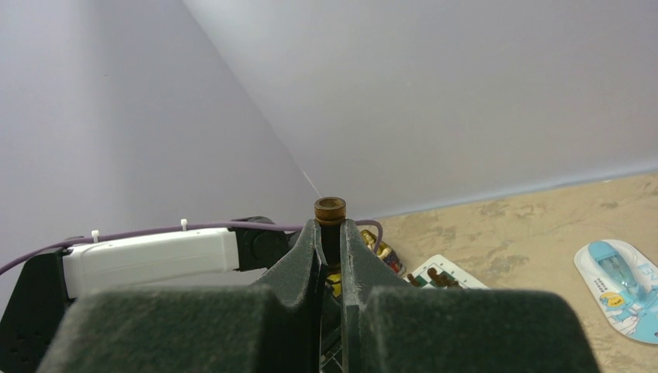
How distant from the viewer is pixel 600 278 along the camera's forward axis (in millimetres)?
429

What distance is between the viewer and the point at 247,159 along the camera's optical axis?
37.33 inches

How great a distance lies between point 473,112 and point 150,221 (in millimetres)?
734

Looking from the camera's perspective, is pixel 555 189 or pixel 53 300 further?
pixel 555 189

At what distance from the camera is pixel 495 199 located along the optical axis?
0.708 meters

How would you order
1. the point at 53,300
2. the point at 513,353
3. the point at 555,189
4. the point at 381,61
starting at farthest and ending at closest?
the point at 381,61, the point at 555,189, the point at 53,300, the point at 513,353

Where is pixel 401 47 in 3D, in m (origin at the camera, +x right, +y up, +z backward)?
(0.130, 0.284, -0.658)

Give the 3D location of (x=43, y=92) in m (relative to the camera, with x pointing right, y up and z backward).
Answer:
(-0.596, 0.203, -0.681)

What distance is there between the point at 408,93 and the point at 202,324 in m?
0.732

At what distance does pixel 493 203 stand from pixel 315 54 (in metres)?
0.514

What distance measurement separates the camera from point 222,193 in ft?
2.898

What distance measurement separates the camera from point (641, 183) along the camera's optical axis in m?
0.517

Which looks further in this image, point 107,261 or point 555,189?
point 555,189

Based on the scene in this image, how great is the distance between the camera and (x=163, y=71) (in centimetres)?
84.0

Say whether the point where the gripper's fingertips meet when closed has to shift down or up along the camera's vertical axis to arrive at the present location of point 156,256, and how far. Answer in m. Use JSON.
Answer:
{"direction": "down", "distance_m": 0.059}

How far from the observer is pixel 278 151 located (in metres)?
1.018

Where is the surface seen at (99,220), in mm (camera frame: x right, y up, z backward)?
(-495, -59, -701)

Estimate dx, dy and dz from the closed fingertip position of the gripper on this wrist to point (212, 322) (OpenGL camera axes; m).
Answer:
(-0.010, 0.003, 0.118)

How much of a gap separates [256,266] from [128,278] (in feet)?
0.467

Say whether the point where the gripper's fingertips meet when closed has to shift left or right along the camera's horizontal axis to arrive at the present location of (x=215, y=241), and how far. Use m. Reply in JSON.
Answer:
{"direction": "left", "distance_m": 0.142}

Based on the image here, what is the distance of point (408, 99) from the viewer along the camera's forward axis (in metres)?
0.719

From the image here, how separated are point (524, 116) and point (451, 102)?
0.135 m

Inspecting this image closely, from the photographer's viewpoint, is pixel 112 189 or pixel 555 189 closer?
pixel 555 189

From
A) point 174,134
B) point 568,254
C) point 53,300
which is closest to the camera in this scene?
point 53,300

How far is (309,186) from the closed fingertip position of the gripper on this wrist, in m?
0.929

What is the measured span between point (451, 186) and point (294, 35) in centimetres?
50.7

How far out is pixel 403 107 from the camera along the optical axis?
739 millimetres
